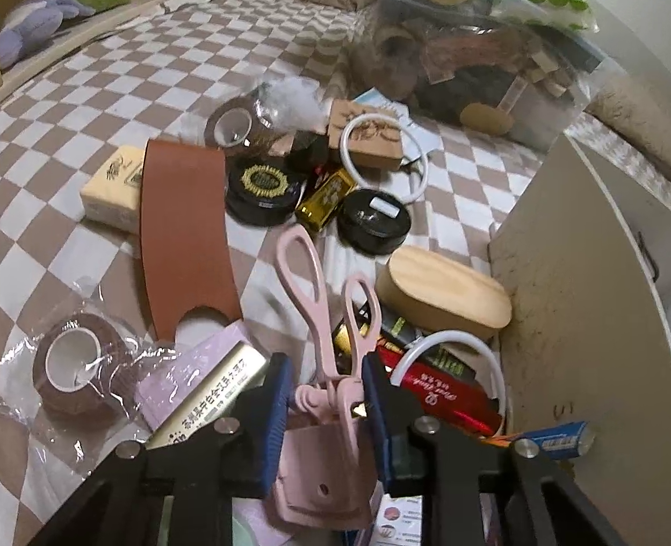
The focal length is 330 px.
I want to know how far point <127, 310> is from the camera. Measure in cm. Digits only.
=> 14.6
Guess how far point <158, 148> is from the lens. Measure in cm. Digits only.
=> 14.6
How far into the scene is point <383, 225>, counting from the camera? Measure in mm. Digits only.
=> 215
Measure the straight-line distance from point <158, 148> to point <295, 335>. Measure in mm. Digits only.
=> 123
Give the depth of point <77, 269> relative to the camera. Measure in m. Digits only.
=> 0.146
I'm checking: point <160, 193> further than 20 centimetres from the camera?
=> No
